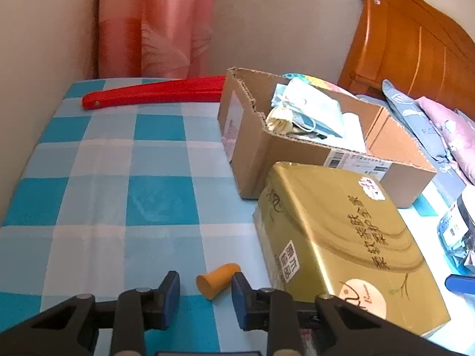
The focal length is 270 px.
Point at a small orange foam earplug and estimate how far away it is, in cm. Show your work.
Position in the image: (218, 280)
Opposite edges: (215, 269), (225, 290)
Size in pixels = √((225 − 215)² + (290 − 269)²) = 23 px
True size ≈ 1.4 cm
Distance = focal length × true size ÷ size in pixels = 270 × 1.4 ÷ 23 = 16.4 cm
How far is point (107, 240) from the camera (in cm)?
18.4
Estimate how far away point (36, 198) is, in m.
0.198
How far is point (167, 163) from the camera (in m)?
0.251
